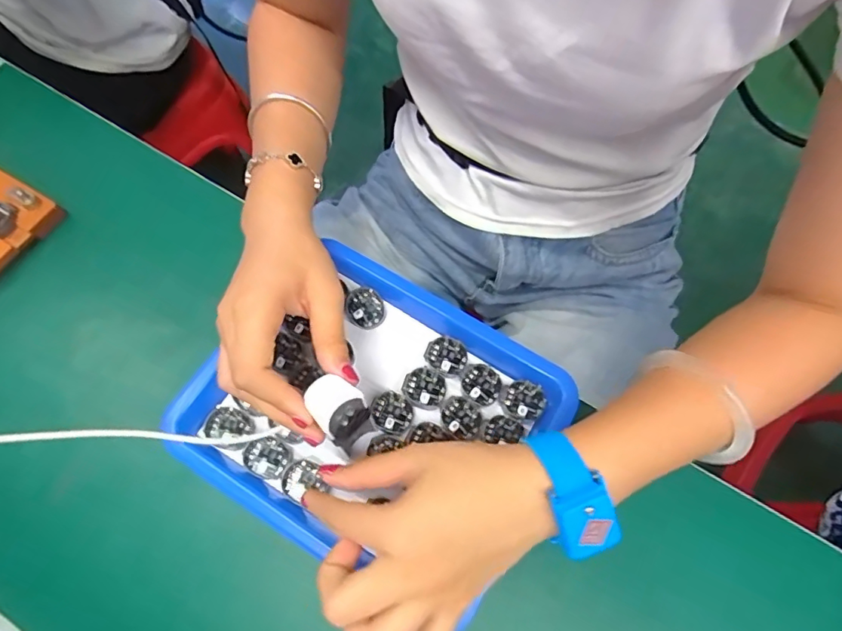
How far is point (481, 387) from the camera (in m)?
0.339
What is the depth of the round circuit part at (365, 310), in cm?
35.8
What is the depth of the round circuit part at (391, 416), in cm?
33.4
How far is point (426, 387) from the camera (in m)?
0.339
